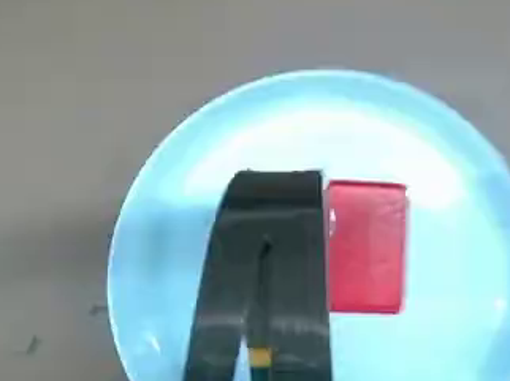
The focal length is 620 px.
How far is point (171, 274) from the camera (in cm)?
27.4
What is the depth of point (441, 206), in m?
0.282
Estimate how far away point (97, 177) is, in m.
0.274
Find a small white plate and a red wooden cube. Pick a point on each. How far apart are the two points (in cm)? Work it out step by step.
Small white plate: at (456, 339), depth ~ 28.7 cm
Red wooden cube: at (368, 245), depth ~ 23.5 cm
Offset across the image ~ 6.1 cm
Depth offset = 28.7 - 23.5 = 5.2 cm
Total distance = sqrt(offset across the image**2 + depth offset**2) = sqrt(6.1**2 + 5.2**2) = 8.0 cm
